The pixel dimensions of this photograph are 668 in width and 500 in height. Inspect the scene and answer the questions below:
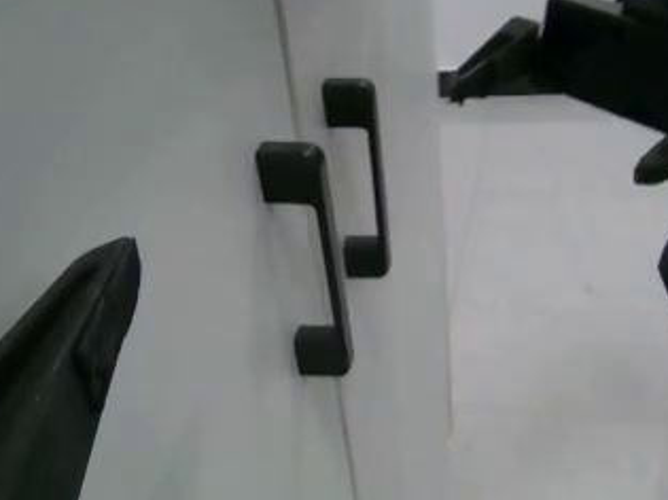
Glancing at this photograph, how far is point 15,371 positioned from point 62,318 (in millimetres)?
12

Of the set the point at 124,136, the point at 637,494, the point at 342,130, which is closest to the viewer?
the point at 124,136

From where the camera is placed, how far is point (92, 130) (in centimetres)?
15.3

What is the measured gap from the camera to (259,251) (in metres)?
0.25

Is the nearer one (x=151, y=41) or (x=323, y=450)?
(x=151, y=41)

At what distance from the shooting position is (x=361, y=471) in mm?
398

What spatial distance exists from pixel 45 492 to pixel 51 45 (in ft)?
0.30

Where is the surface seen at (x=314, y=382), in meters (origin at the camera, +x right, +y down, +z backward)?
(-0.008, 0.060, -0.313)

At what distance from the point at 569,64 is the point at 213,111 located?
0.26 metres

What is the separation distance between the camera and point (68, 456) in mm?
96

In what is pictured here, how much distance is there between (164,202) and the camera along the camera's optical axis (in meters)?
0.18

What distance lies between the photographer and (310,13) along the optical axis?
29.5cm

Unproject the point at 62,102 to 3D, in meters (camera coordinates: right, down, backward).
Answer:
(-0.055, -0.030, -0.144)

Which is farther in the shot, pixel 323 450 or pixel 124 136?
pixel 323 450

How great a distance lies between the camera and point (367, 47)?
38.7 centimetres

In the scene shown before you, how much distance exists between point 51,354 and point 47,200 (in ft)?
0.17

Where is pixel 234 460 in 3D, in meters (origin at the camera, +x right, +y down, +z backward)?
(-0.032, 0.068, -0.222)

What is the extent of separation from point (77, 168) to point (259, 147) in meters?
0.10

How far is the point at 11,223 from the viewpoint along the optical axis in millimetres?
131

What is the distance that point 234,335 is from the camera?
22.4 centimetres

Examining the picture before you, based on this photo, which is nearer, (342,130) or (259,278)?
(259,278)

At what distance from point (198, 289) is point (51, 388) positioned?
0.11 m

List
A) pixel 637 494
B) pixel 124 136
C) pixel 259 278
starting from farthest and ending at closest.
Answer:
pixel 637 494 → pixel 259 278 → pixel 124 136
